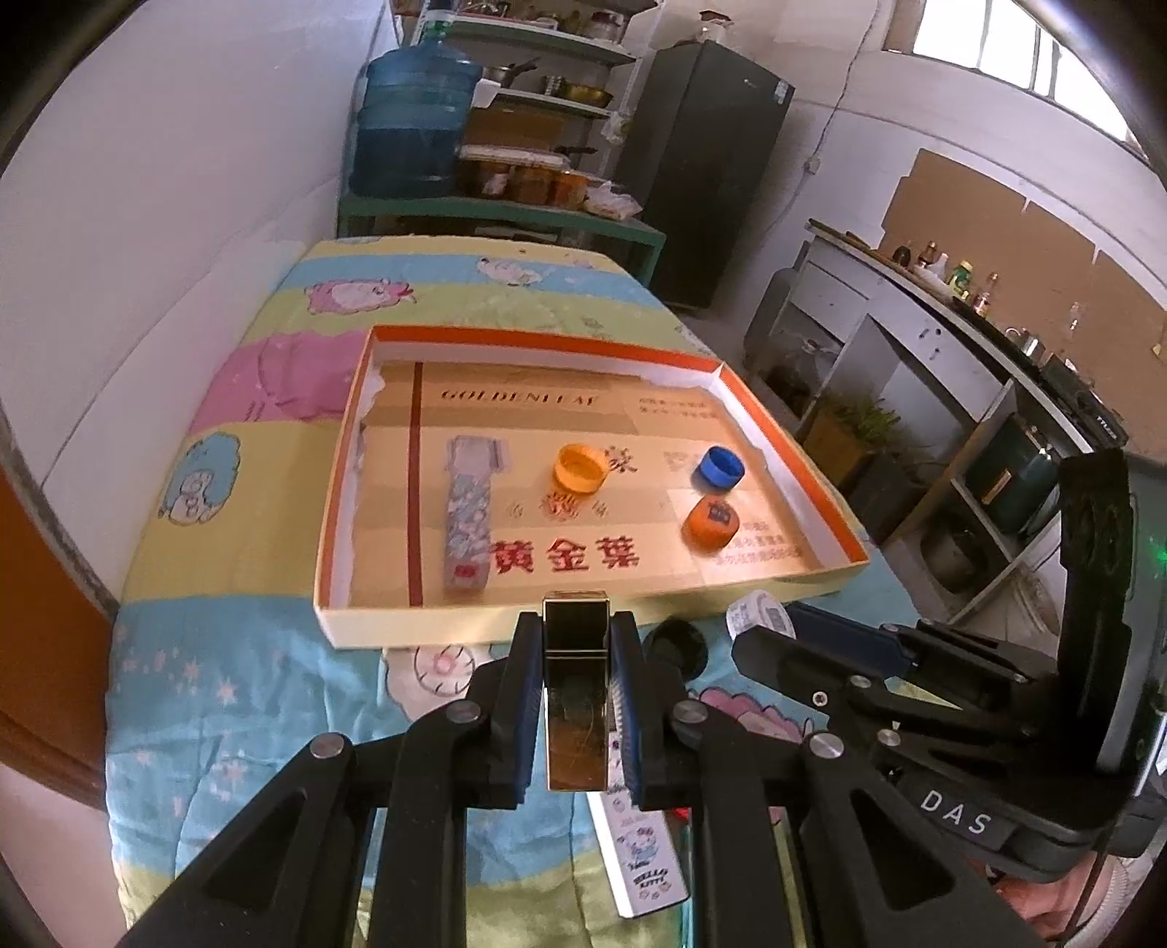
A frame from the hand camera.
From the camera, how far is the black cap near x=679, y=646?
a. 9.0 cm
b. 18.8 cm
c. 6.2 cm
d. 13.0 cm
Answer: b. 18.8 cm
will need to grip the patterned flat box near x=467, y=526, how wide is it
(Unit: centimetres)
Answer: 2.0 cm.
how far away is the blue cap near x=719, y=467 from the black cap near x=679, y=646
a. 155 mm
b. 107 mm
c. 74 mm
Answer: a. 155 mm
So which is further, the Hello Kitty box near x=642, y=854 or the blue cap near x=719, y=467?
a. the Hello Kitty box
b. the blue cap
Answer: b. the blue cap
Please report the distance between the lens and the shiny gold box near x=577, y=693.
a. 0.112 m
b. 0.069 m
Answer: a. 0.112 m
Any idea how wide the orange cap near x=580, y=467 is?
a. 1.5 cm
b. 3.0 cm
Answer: b. 3.0 cm
